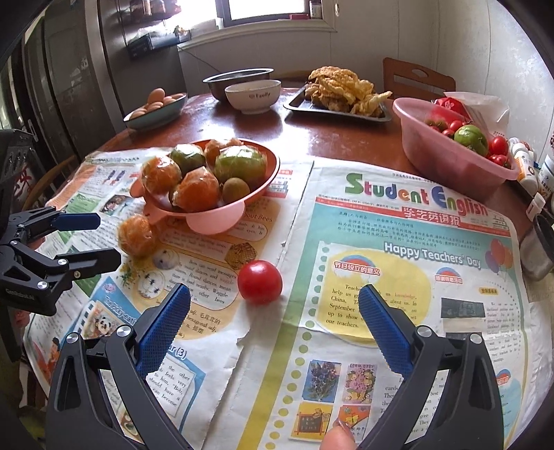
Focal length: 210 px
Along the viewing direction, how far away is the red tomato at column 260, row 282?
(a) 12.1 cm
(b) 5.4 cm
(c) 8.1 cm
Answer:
(a)
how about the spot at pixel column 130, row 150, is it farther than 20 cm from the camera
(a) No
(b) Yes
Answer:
(b)
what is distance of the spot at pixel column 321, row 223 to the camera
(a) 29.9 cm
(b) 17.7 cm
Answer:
(b)
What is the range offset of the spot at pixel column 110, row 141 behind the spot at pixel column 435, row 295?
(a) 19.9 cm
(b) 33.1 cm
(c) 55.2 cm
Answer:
(b)
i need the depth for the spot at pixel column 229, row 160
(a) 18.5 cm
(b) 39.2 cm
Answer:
(a)
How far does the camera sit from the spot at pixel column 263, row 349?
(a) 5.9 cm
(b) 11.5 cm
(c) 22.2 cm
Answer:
(b)
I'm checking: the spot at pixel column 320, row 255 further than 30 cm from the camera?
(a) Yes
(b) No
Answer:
(b)
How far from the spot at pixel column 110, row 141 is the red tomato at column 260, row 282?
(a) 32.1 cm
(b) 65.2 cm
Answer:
(b)
